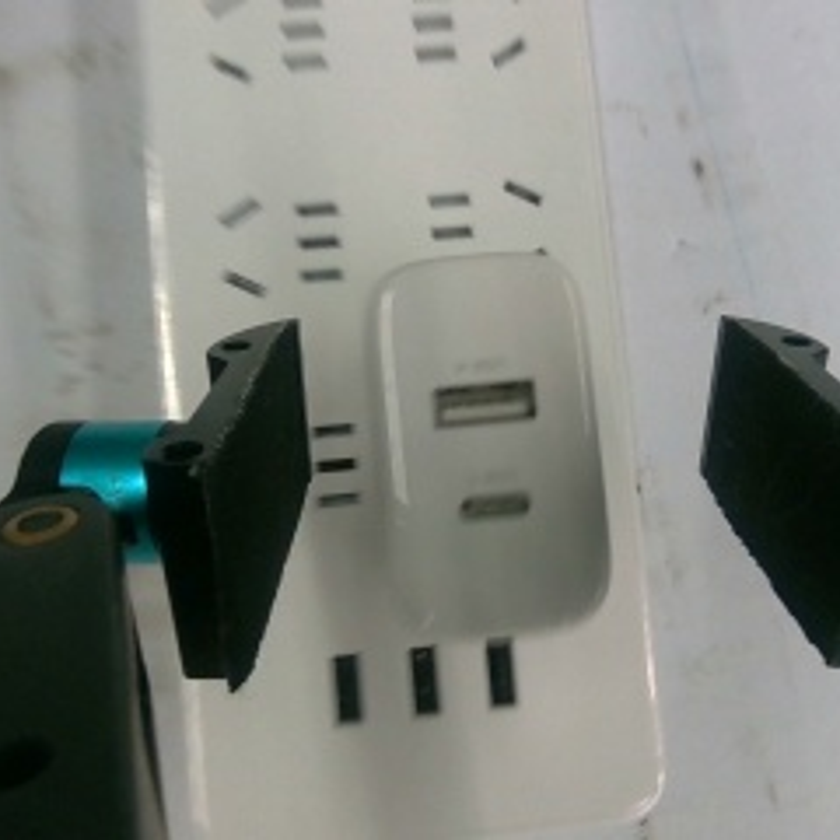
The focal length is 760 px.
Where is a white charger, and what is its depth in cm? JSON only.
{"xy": [491, 435], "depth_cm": 13.8}
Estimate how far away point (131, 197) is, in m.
0.17
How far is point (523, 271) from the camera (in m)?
0.14
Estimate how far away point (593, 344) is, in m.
0.14
